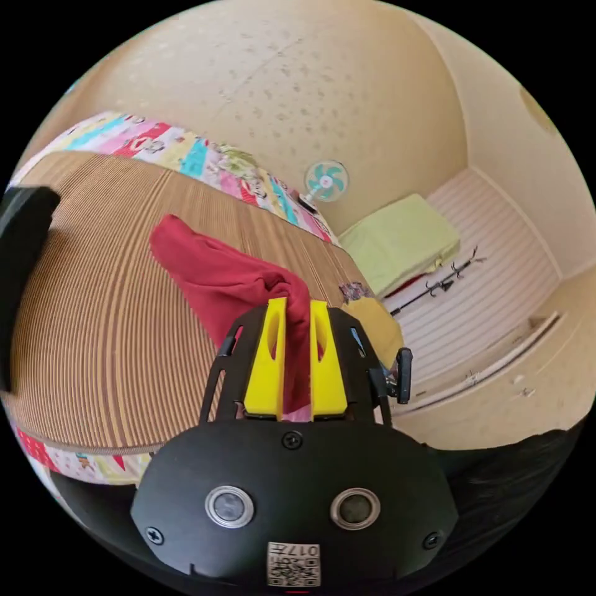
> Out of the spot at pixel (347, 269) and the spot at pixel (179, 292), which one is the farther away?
The spot at pixel (347, 269).
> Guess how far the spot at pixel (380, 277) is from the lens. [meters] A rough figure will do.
~1.9 m.
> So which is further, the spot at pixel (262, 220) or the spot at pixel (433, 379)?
The spot at pixel (433, 379).
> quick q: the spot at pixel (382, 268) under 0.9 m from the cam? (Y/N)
N.
